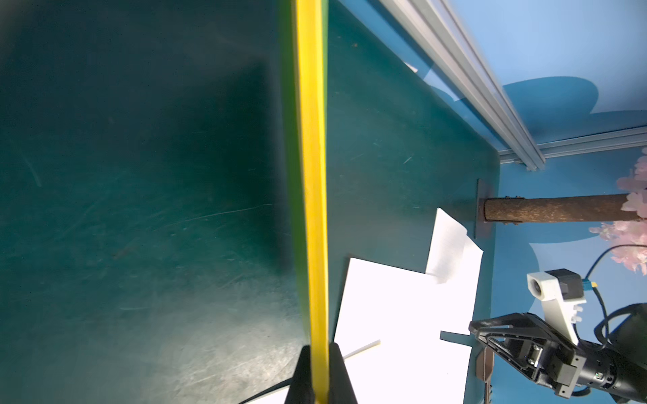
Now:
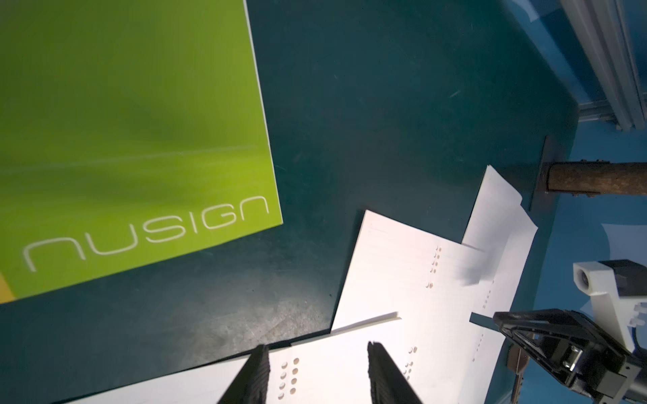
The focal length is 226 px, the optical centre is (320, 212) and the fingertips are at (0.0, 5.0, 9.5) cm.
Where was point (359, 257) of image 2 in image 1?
[348, 296]
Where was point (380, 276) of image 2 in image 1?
[366, 309]
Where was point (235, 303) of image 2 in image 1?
[255, 349]
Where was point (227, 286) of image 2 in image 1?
[249, 335]
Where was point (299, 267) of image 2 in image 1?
[302, 311]
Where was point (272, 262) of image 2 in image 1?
[282, 309]
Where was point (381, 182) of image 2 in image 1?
[360, 233]
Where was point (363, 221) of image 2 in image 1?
[349, 266]
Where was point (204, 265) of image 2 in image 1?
[231, 319]
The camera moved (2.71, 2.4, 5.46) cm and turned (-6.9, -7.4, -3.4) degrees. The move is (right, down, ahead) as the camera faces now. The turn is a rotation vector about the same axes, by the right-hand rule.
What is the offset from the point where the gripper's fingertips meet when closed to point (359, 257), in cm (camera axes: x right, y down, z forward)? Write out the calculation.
Match in image 1: (348, 296)
Lens distortion: small, but non-square pixels can throw off triangulation
Estimated depth ≈ 23.1 cm
Right of the camera ≈ 4.0 cm
Down from the camera ≈ 4.3 cm
Offset = (right, down, depth) − fingertips = (4.0, 4.3, 23.1) − (0.0, 5.0, 9.5) = (4.0, -0.7, 13.6) cm
Between the fingers? no
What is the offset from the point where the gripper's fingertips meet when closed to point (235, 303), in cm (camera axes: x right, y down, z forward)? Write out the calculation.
Match in image 1: (255, 349)
Lens distortion: small
Corrected for the turn = (255, 349) rotated by (6.9, 7.4, 3.4) degrees = (282, 308)
Shift in x = 282 − 235 = 47 px
Pixels from centre = 282 − 320 = -38 px
Depth = (focal length × move right − pixels from centre × move ahead) / shift = (226 × 2.71 − (-38) × 5.46) / 47 = (612.46 − (-207.48)) / 47 = 819.94 / 47 = 17.4 cm
Right of the camera ≈ -6.5 cm
Down from the camera ≈ 6.5 cm
Offset = (right, down, depth) − fingertips = (-6.5, 6.5, 17.4) − (0.0, 5.0, 9.5) = (-6.5, 1.5, 7.9) cm
Between the fingers? no
